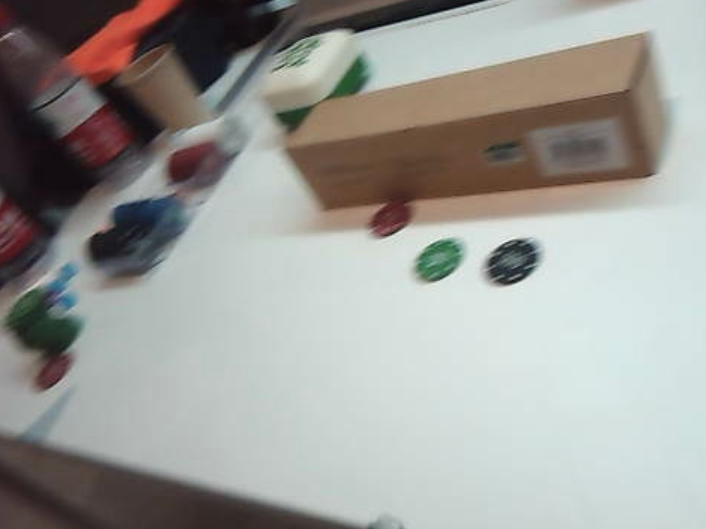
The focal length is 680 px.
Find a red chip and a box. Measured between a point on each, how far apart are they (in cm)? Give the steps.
Red chip: at (391, 217), depth ≈ 54.3 cm
Box: at (575, 115), depth ≈ 43.1 cm
Offset in the image plane ≈ 13.8 cm
Depth offset = 54.3 - 43.1 = 11.2 cm
Distance = √(offset in the image plane² + depth offset²) = √(13.8² + 11.2²) = 17.8 cm
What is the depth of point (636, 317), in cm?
37.5
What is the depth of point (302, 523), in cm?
38.6
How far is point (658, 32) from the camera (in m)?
0.558
